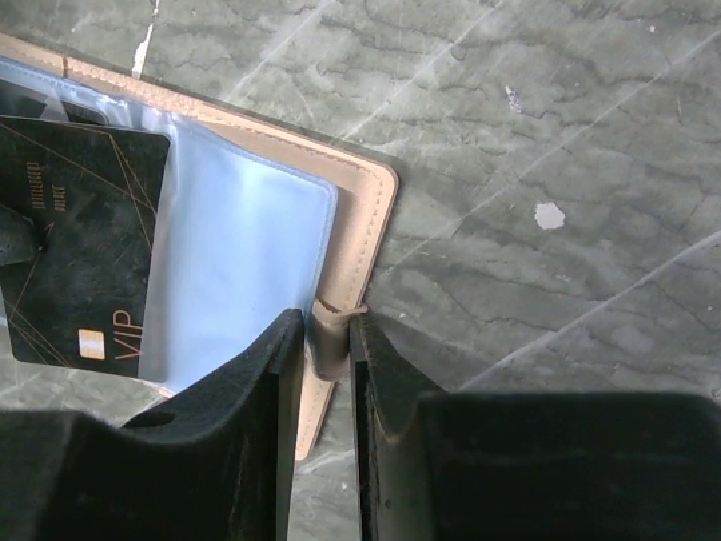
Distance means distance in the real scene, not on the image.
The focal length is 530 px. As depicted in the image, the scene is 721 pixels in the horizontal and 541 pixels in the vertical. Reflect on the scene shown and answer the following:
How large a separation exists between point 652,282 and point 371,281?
72mm

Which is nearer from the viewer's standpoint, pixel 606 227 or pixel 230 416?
pixel 230 416

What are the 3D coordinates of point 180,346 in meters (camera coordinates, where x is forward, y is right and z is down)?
(0.170, -0.059, 0.025)

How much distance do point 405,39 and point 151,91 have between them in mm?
72

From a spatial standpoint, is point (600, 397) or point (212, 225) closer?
point (600, 397)

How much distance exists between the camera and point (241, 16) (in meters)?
0.13

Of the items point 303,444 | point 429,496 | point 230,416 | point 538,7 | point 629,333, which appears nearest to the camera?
point 429,496

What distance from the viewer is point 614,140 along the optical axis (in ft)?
0.40

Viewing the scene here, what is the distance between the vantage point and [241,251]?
0.498 feet

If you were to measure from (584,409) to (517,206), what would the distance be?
10.4 centimetres

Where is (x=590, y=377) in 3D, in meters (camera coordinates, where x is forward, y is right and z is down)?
(0.145, 0.063, 0.029)

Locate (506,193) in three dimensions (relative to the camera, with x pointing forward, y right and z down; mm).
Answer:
(132, 36, -19)

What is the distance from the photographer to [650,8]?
0.360 ft

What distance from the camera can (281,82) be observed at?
5.33 inches

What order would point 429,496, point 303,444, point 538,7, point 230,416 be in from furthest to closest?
point 303,444 → point 538,7 → point 230,416 → point 429,496

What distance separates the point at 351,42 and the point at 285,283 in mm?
67

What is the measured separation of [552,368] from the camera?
0.15 meters

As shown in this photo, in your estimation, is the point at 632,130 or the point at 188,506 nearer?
the point at 188,506

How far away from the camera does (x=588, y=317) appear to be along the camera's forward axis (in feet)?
0.45

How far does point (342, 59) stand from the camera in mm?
129

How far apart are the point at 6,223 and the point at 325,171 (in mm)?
95

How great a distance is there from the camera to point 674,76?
0.372ft

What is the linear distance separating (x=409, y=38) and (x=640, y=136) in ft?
0.19
